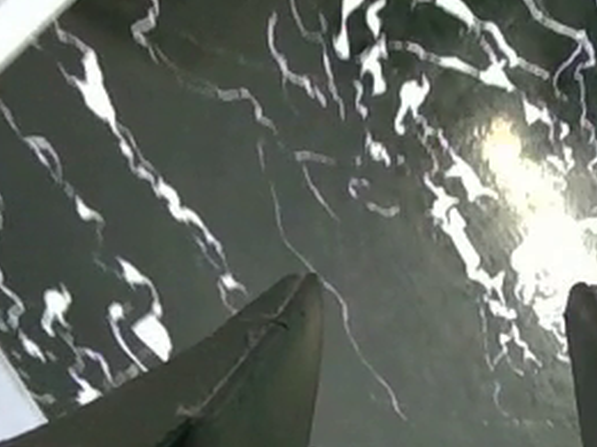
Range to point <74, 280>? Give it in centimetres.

42 centimetres.

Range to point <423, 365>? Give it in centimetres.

37 centimetres.

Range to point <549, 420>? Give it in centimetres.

36 centimetres.

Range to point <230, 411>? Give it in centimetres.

9 centimetres.

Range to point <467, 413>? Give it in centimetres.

37 centimetres.

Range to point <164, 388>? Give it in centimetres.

10 centimetres.

